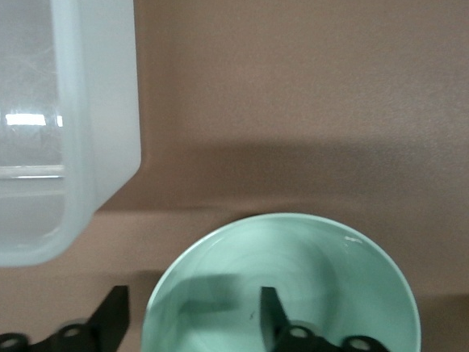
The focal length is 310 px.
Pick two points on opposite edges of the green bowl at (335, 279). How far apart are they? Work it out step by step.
Real size ≈ 11.5 cm
Edge pixels: (147, 306), (409, 288)
Apparent size = √((409 − 147)² + (306 − 288)²) = 263 px
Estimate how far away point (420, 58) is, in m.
0.16
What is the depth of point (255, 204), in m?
0.17
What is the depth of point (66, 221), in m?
0.07
